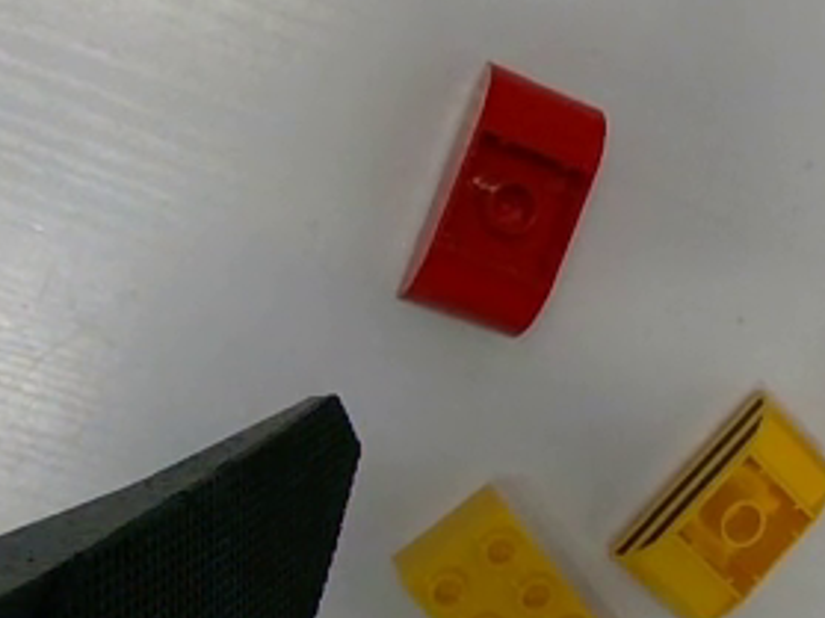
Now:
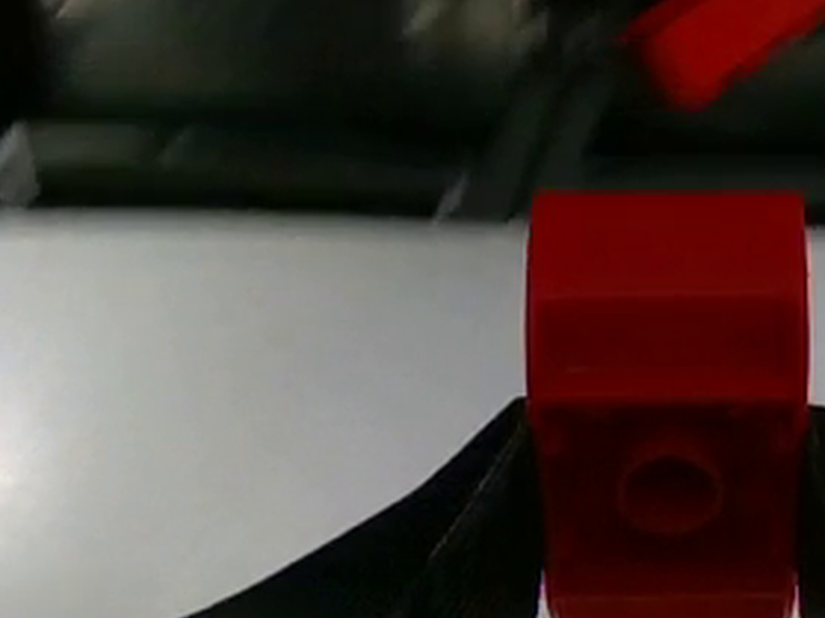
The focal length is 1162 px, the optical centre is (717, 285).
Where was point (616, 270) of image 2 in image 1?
moved
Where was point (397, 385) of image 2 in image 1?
out of view
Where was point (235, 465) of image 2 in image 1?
out of view
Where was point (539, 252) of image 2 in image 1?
moved
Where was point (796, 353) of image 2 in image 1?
moved
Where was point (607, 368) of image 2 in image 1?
moved
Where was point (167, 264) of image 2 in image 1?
out of view
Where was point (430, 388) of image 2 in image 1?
out of view
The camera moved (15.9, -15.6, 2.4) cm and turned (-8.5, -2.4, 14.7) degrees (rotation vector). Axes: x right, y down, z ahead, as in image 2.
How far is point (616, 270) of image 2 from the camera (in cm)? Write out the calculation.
Same point in image 1: it moved, so can't triangulate
Depth by eye ≈ 12.9 cm
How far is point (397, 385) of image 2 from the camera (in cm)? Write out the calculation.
Same point in image 1: out of view, so can't triangulate
Depth by eye ≈ 31.1 cm
